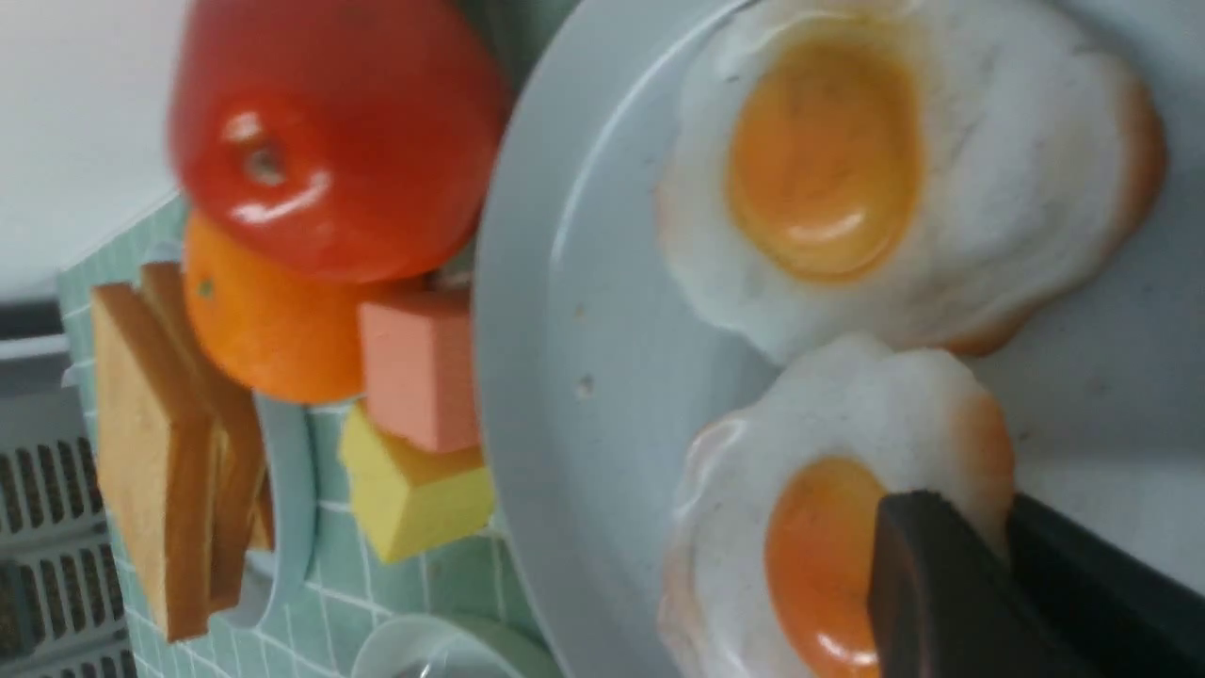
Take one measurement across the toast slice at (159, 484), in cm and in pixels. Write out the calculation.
Physical span ≈ 13.8 cm
Opposite edges: (154, 317), (165, 637)
Apparent span = √((165 − 154)² + (637 − 317)²) = 320 px
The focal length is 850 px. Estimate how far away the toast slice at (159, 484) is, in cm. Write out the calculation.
Depth = focal length × physical span / apparent span = 850 × 13.8 / 320 = 36.7 cm
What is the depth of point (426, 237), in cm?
20.3
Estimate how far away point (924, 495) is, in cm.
10.5
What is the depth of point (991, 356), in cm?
14.2
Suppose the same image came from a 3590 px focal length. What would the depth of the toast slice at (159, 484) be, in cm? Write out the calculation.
Depth = focal length × physical span / apparent span = 3590 × 13.8 / 320 = 154.8 cm
